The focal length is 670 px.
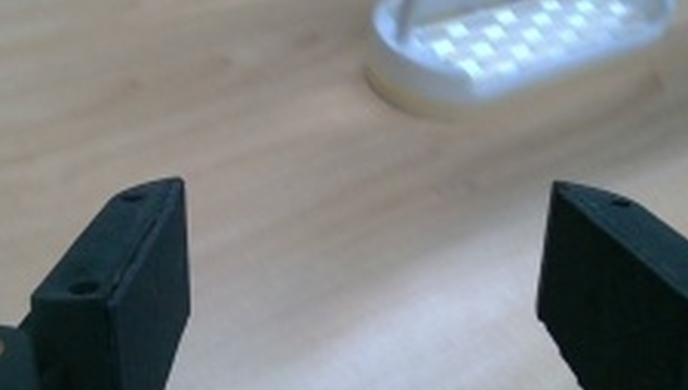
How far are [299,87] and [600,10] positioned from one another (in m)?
0.165

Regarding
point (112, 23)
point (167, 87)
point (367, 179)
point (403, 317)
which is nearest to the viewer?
point (403, 317)

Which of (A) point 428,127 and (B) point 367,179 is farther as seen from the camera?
(A) point 428,127

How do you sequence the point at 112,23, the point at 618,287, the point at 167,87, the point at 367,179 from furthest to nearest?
the point at 112,23 → the point at 167,87 → the point at 367,179 → the point at 618,287

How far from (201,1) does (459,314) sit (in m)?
0.212

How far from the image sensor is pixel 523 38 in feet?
1.040

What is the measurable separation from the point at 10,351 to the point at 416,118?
232 mm

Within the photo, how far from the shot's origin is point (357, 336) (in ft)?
0.670

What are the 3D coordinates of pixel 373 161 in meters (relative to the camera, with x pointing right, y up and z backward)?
(0.011, 0.013, -0.262)

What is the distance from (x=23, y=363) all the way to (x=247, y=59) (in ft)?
0.818

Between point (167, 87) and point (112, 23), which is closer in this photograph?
point (167, 87)

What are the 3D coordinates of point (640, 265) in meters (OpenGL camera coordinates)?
(0.035, -0.008, -0.080)

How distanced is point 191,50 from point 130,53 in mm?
28

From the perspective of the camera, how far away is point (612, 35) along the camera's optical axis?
0.328m

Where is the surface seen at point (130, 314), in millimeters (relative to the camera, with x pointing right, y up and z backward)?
(-25, -14, -75)

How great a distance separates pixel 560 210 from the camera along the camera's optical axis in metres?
0.100

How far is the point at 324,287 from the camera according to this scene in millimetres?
216

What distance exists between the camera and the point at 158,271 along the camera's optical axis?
0.086 metres

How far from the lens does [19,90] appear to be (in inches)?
10.55

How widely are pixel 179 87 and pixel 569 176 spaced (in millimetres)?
164

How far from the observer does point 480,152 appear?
27.3 cm

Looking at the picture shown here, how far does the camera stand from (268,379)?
19.0 cm

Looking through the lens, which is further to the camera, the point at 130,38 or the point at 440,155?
the point at 130,38
